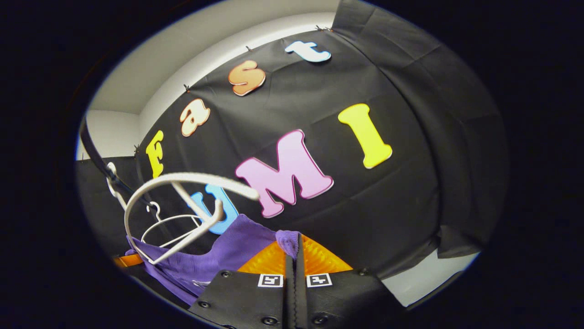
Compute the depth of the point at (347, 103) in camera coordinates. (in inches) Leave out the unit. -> 21
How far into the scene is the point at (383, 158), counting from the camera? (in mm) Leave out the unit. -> 526
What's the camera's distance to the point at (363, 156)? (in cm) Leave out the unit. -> 54
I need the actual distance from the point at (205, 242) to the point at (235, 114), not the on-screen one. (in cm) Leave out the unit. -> 82
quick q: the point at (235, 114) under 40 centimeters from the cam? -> No
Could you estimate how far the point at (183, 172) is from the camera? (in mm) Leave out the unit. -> 626
